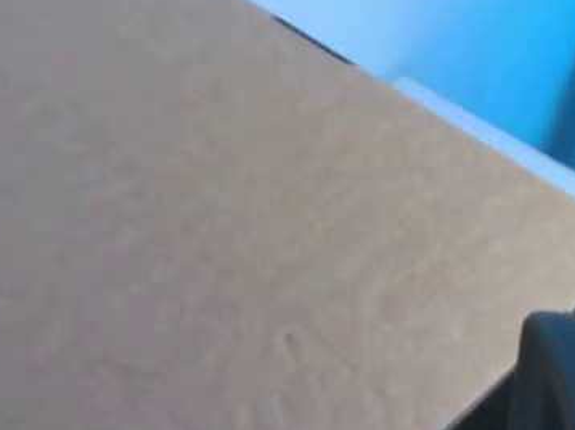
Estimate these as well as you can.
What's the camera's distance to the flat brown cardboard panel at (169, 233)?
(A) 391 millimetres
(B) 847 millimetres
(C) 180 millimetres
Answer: A
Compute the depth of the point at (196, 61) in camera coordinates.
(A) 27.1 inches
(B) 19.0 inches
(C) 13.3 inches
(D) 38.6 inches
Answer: B
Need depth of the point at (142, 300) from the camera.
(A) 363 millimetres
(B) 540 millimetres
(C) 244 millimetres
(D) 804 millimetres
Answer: A
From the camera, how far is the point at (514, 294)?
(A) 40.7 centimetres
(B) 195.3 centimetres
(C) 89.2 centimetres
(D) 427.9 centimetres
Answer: A
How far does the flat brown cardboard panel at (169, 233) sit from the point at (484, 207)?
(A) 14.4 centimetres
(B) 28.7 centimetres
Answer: A
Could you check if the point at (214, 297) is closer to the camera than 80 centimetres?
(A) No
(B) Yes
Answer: B
